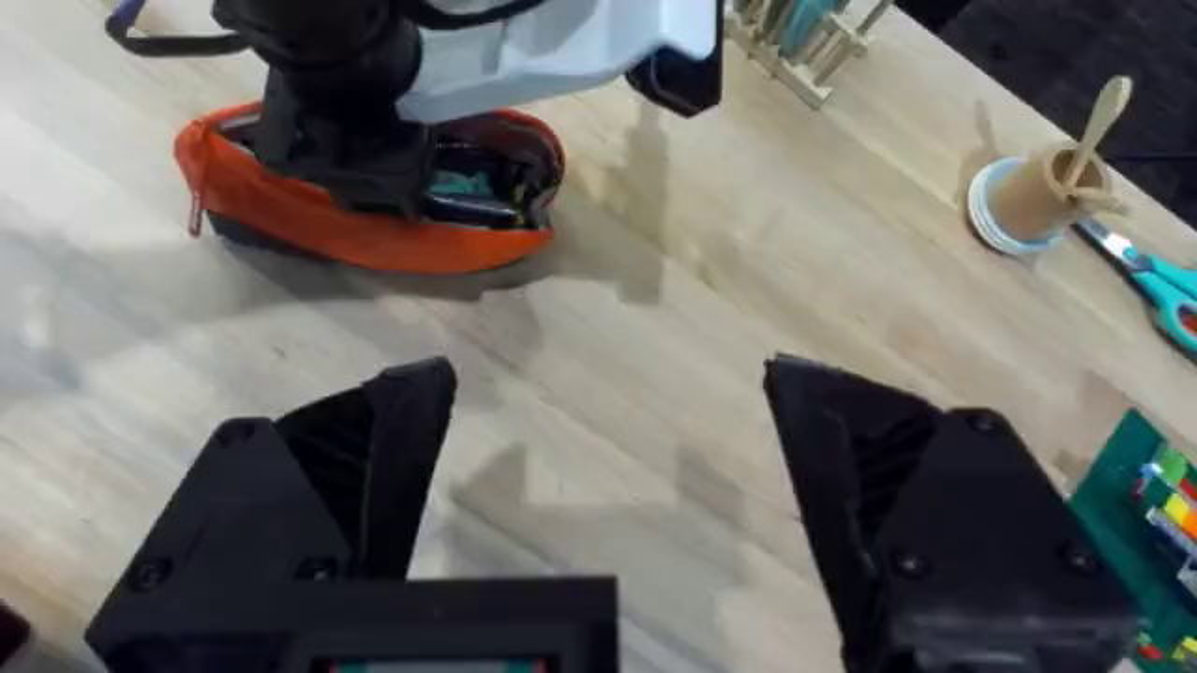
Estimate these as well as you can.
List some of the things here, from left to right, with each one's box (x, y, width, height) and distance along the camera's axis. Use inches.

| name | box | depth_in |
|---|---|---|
| wooden rack | [724, 0, 168, 108] | 21.4 |
| white bowl | [967, 157, 97, 99] | 21.6 |
| brown paper cup | [988, 144, 125, 97] | 20.1 |
| wooden spoon | [1062, 77, 71, 114] | 18.7 |
| wooden spoon | [1072, 187, 58, 30] | 19.2 |

